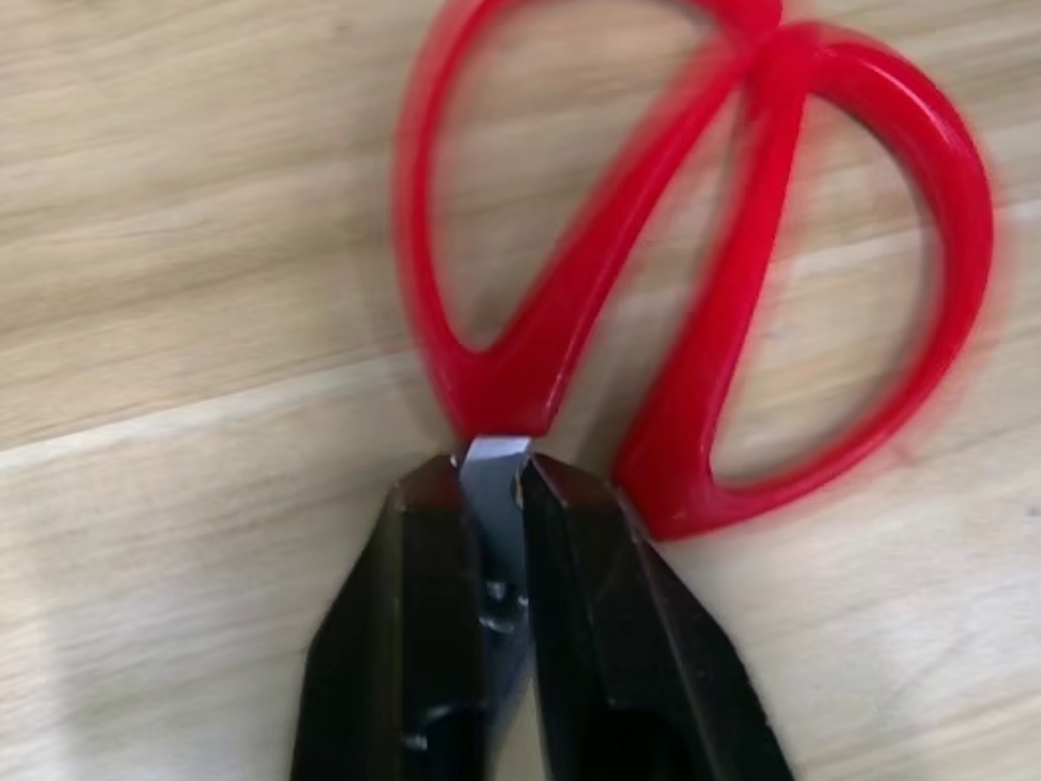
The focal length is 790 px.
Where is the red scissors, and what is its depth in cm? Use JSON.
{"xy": [499, 390], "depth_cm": 9.7}
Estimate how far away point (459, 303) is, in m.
0.10
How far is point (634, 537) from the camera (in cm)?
7.7
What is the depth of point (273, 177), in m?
0.11
